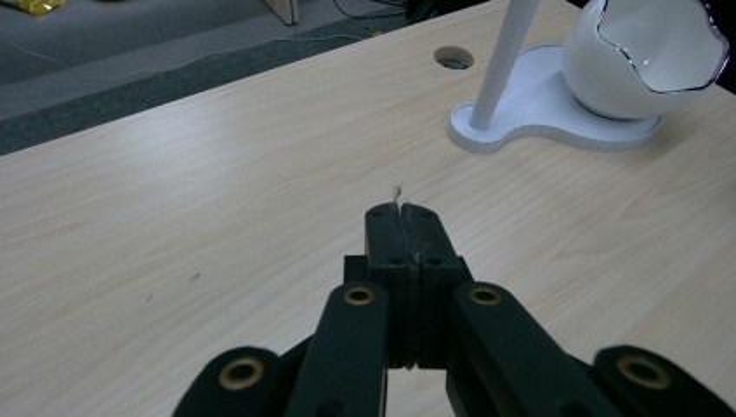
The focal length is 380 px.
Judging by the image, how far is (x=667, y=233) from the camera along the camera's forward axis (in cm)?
33.2

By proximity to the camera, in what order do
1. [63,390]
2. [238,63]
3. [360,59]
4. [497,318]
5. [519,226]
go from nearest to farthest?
[497,318], [63,390], [519,226], [360,59], [238,63]

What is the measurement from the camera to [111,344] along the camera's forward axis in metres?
0.252

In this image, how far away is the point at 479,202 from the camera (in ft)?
1.112

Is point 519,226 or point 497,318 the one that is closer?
point 497,318

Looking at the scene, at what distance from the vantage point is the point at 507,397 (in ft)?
0.171

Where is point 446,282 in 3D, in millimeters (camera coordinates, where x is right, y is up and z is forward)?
(17, -16, 82)

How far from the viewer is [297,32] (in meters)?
1.527

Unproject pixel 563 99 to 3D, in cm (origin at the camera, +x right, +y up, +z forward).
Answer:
(21.1, 11.8, 40.6)

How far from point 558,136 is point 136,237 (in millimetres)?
402

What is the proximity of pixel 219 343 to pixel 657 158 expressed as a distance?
0.444m

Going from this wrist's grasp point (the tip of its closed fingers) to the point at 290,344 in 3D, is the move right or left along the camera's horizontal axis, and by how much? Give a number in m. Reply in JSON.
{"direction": "left", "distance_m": 0.063}

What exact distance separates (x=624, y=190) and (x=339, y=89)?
0.306m

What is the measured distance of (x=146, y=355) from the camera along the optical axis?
24.9cm

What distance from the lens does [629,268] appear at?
0.308 metres

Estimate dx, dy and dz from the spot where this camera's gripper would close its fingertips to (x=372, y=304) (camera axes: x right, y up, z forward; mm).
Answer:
(-9, -11, -43)

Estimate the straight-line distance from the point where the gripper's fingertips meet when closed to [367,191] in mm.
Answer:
226

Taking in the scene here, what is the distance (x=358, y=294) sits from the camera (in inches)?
2.99

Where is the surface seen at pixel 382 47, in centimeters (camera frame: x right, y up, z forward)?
(1.8, 20.1, 47.0)

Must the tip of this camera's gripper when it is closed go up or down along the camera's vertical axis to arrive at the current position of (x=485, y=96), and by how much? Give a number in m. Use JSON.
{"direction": "up", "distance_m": 0.112}

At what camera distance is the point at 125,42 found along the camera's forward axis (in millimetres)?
1437

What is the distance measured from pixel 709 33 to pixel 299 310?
45.1 centimetres

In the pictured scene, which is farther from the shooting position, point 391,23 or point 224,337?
point 391,23

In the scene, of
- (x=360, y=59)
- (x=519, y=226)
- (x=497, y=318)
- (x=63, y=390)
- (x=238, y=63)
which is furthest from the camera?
(x=238, y=63)

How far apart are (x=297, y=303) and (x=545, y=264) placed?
20.0cm

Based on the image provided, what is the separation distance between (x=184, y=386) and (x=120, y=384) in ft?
0.132

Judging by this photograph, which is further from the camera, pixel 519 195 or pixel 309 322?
pixel 519 195
